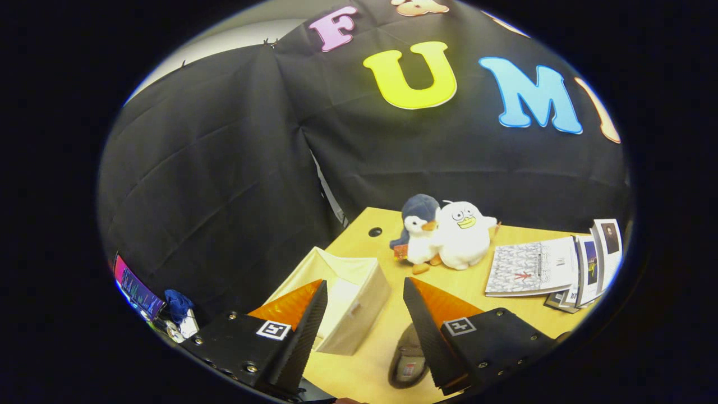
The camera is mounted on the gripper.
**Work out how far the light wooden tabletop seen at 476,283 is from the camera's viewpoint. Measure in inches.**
Close to 15.1 in.

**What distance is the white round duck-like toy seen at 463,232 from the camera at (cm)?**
Looks like 39.6 cm.

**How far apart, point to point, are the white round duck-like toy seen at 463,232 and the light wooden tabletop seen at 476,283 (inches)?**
Approximately 6.7 in.

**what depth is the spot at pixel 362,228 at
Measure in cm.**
Around 77.7 cm.

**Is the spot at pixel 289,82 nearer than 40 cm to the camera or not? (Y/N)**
N

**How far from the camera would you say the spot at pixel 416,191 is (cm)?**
76.9 cm.

